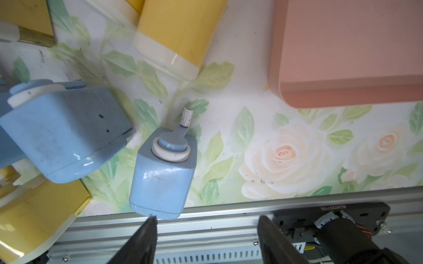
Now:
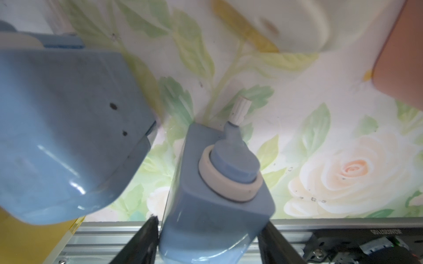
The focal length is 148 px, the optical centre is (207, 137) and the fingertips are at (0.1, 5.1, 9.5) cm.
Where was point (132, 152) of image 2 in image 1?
[112, 141]
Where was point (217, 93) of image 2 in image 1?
[172, 106]
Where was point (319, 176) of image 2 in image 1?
[260, 161]
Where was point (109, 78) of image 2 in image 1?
[99, 101]
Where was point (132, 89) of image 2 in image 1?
[115, 107]
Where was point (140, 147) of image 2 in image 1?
[118, 140]
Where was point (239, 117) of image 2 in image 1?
[186, 121]
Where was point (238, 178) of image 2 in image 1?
[174, 149]
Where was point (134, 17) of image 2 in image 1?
[115, 66]
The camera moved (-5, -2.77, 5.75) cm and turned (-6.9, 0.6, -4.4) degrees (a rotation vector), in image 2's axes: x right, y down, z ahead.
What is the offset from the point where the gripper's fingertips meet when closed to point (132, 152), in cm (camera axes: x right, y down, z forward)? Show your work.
Same point in image 1: (112, 141)
Lens distortion: small
With the camera's turn undone = (112, 141) rotated by (6.9, -0.6, 4.4) degrees = (110, 116)
Shift in y = 116 - 152 = -36 px
Pixels from centre = 116 - 137 = -21 px
Depth = (focal length * move down - pixels from centre * move ahead) / shift = (148 * (-2.77) - (-21) * 5.75) / (-36) = (-409.96 - (-120.75)) / (-36) = -289.21 / (-36) = 8.0 cm
Right of the camera = (x - centre x) * depth / focal length = (132 - 207) * 8.0 / 148 = -4.1 cm
Down from the camera = (y - centre y) * depth / focal length = (152 - 137) * 8.0 / 148 = 0.8 cm
From the fingertips = (right, down, depth) - fingertips = (-4.1, 0.8, 8.0) - (0.1, 5.1, 9.5) = (-4.2, -4.3, -1.5) cm
Between the fingers? no
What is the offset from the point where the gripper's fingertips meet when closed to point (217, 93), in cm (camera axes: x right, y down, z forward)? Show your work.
Same point in image 1: (172, 106)
Lens distortion: small
With the camera's turn undone = (172, 106) rotated by (6.9, -0.6, 4.4) degrees = (172, 84)
Shift in x = 172 - 217 = -45 px
Pixels from centre = 172 - 207 = -35 px
Depth = (focal length * move right - pixels from centre * move ahead) / shift = (148 * (-5) - (-35) * 5.75) / (-45) = (-740 - (-201.25)) / (-45) = -538.75 / (-45) = 12.0 cm
Right of the camera ~ 0.8 cm
Down from the camera ~ -3.3 cm
From the fingertips = (right, down, depth) - fingertips = (0.8, -3.3, 12.0) - (0.1, 5.1, 9.5) = (0.7, -8.4, 2.5) cm
Between the fingers? no
